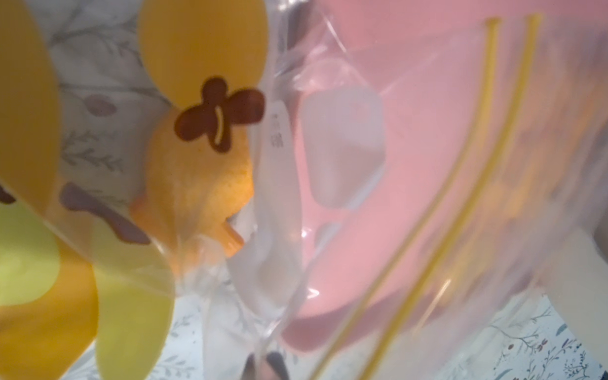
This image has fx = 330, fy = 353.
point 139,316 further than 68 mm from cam Yep
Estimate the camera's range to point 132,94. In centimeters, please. 8.8 cm
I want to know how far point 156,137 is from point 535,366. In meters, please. 0.412 m
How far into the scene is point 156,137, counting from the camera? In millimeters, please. 95 mm
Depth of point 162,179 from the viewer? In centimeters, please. 9.8 cm
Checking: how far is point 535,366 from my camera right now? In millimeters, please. 357 mm
